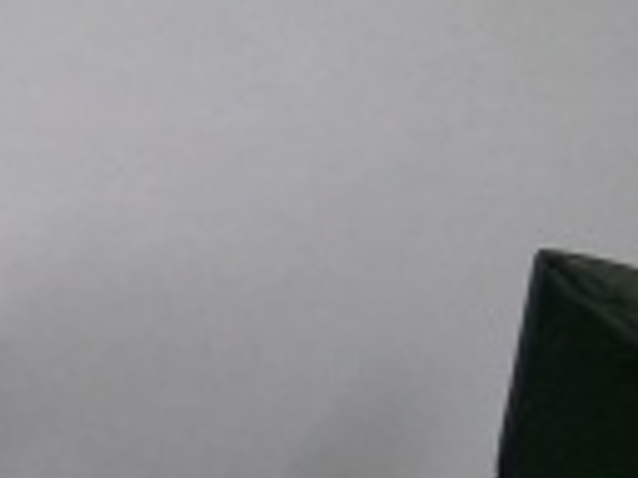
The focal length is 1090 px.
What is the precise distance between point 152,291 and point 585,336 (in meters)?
0.08

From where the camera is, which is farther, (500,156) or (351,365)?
(500,156)

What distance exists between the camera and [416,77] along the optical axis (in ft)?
0.64

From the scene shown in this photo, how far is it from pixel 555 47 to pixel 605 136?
22mm

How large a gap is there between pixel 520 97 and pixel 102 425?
9.3 cm

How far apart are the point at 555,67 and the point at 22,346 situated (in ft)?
0.34

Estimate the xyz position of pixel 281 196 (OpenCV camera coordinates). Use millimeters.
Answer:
(-6, -7, 173)

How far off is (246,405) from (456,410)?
0.090 ft

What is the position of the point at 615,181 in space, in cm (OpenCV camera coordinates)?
(4.3, -0.8, 18.5)

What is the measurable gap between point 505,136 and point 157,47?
5.9 cm

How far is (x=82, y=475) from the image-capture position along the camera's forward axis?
136 millimetres

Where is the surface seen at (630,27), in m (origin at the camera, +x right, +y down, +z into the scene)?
(0.051, -0.036, 0.211)

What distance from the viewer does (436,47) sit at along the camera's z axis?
0.659 feet

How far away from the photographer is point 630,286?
0.10m

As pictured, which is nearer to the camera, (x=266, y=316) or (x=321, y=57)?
(x=266, y=316)

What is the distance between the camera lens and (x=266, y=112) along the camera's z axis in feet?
0.61

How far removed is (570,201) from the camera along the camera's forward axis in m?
0.18

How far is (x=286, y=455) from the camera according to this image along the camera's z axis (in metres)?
0.14

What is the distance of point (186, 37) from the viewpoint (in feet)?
0.64

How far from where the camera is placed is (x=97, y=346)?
150mm
